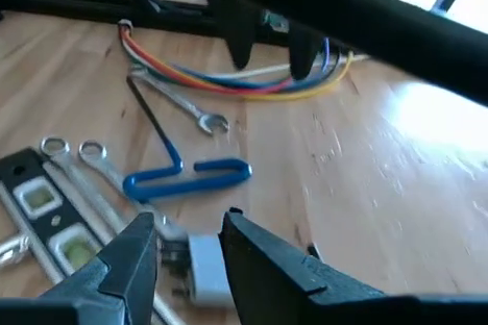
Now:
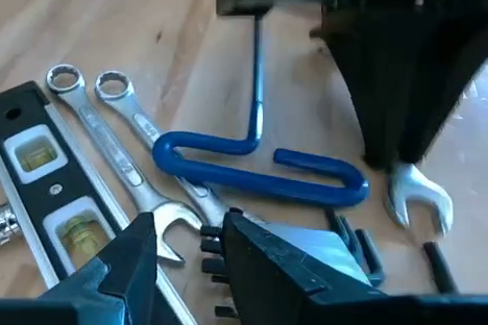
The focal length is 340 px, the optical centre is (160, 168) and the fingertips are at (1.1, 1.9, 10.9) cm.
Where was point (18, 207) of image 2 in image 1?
[30, 233]
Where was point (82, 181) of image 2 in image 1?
[74, 214]
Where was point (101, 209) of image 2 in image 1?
[90, 232]
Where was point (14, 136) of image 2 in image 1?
[20, 185]
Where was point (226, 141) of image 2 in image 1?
[165, 169]
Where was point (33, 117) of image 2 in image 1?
[34, 171]
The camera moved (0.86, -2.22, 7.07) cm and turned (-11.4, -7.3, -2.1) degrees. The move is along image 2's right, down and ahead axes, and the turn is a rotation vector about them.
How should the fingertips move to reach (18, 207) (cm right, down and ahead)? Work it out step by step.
Match in image 1: (30, 233)
Lens distortion: small
Corrected for the turn = (30, 233) rotated by (11.4, 7.3, 2.1) degrees = (78, 160)
Shift in x = 78 - 18 = 60 px
Pixels from centre = 78 - 160 = -82 px
Depth = (focal length * move right - pixels from centre * move ahead) / shift = (340 * 0.86 - (-82) * 7.07) / 60 = (292.4 - (-579.74)) / 60 = 872.14 / 60 = 14.5 cm
Right of the camera = (x - centre x) * depth / focal length = (18 - 160) * 14.5 / 340 = -6.1 cm
Down from the camera = (y - centre y) * depth / focal length = (207 - 168) * 14.5 / 340 = 1.7 cm
From the fingertips = (right, down, depth) - fingertips = (-6.1, 1.7, 14.5) - (1.1, 1.9, 10.9) = (-7.2, -0.2, 3.6) cm
If I closed now, would that point be between the fingertips? no
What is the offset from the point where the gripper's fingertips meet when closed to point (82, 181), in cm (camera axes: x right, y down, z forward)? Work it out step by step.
Match in image 1: (74, 214)
Lens distortion: small
Corrected for the turn = (74, 214) rotated by (11.4, 7.3, 2.1) degrees = (119, 143)
Shift in y = 143 - 181 = -38 px
Pixels from centre = 143 - 168 = -25 px
Depth = (focal length * move down - pixels from centre * move ahead) / shift = (340 * (-2.22) - (-25) * 7.07) / (-38) = (-754.8 - (-176.75)) / (-38) = -578.05 / (-38) = 15.2 cm
Right of the camera = (x - centre x) * depth / focal length = (82 - 160) * 15.2 / 340 = -3.5 cm
Down from the camera = (y - centre y) * depth / focal length = (181 - 168) * 15.2 / 340 = 0.6 cm
From the fingertips = (right, down, depth) - fingertips = (-3.5, 0.6, 15.2) - (1.1, 1.9, 10.9) = (-4.6, -1.3, 4.3) cm
If I closed now, would that point be between the fingertips? no
